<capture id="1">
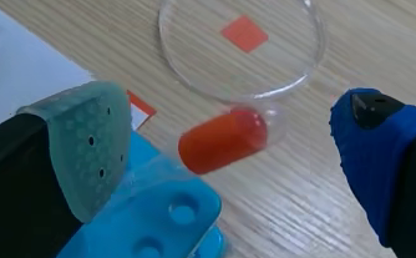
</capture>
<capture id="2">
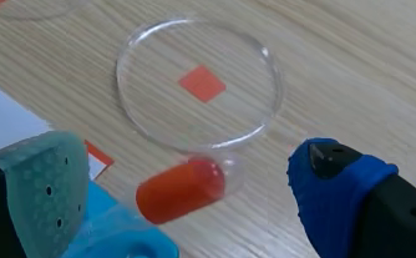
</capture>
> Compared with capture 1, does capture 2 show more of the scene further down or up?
up
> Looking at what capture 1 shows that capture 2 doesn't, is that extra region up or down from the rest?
down
